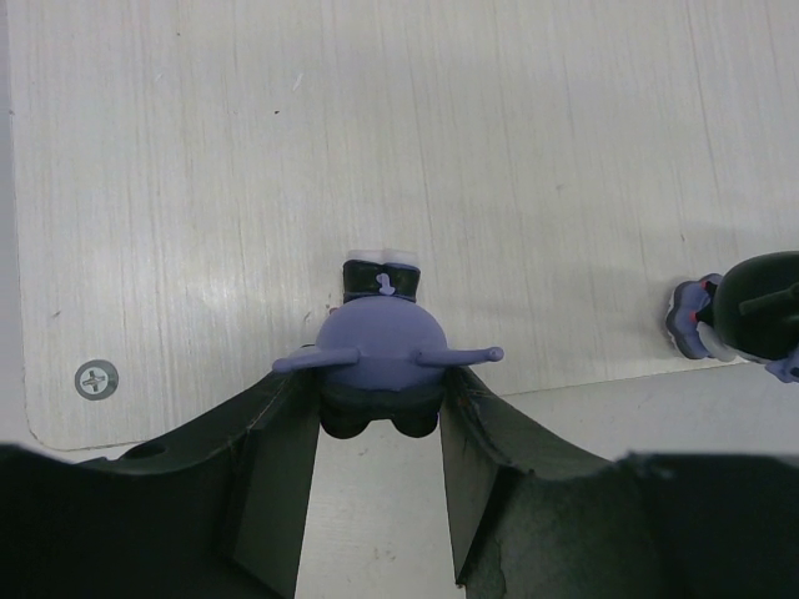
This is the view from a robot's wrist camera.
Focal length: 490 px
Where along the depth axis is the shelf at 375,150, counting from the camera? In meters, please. 0.17 m.
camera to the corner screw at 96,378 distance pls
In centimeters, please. 14 cm.
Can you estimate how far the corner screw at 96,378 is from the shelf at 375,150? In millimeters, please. 113 mm.
